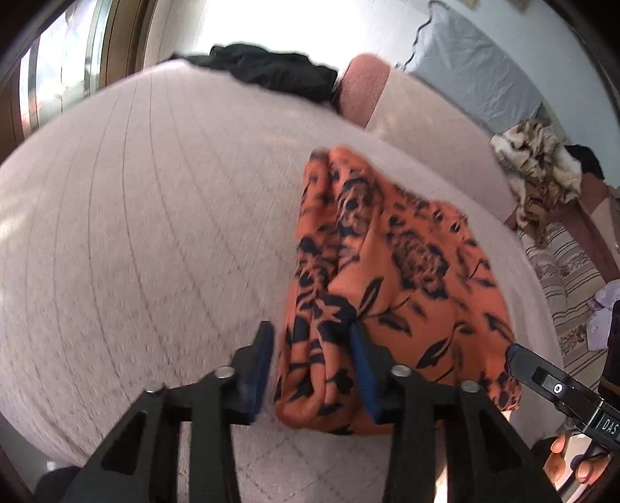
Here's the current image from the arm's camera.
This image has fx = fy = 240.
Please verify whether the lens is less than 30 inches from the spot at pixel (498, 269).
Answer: Yes.
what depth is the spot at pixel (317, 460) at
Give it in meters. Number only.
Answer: 0.104
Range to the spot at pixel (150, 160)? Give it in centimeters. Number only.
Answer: 18.7
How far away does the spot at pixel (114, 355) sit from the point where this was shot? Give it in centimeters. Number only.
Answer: 9.3
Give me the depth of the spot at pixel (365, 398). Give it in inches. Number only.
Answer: 3.0
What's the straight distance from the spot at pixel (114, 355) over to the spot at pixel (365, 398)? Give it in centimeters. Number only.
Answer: 13.1
